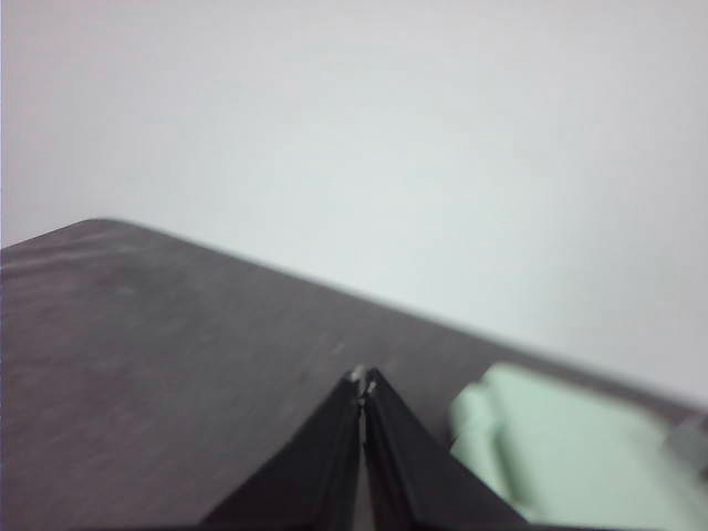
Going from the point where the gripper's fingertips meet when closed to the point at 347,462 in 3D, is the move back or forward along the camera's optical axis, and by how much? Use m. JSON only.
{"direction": "back", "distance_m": 0.029}

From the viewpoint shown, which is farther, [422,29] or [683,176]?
[683,176]

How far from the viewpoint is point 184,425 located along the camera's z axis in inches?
14.42

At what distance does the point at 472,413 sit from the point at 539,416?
0.049 metres

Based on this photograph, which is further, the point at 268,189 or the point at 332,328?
the point at 268,189

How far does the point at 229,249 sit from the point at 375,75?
323 millimetres

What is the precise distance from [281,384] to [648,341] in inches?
23.51

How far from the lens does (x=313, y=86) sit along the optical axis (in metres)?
0.678

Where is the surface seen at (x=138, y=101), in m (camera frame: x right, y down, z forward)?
(-0.305, -0.225, 0.689)

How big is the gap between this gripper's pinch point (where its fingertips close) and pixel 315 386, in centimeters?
36.3

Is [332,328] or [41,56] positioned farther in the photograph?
[41,56]

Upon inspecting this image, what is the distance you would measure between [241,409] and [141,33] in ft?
1.745

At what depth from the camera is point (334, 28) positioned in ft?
2.152

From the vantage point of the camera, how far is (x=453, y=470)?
0.255 feet

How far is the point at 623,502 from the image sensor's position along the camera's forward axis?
29.4cm

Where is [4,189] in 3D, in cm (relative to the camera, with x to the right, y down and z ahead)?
(-52.2, -11.1, 73.6)

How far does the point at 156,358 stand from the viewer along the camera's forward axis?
43.3 centimetres

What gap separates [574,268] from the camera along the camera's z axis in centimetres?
74.1

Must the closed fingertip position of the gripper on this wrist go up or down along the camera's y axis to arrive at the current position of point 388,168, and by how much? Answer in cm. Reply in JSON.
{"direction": "up", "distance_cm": 16.7}

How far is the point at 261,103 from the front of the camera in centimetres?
68.5

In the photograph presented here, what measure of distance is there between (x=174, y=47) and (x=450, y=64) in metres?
0.366

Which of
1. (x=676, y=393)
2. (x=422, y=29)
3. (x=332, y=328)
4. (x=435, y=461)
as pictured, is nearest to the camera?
(x=435, y=461)

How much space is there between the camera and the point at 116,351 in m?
0.425

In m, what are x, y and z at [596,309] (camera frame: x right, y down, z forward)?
(0.352, 0.065, 0.758)

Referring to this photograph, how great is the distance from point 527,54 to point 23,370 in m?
0.649

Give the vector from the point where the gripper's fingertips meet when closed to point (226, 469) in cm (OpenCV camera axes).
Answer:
(-9.2, 10.7, 21.5)

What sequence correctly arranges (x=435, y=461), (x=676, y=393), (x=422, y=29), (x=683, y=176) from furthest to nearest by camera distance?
(x=676, y=393)
(x=683, y=176)
(x=422, y=29)
(x=435, y=461)
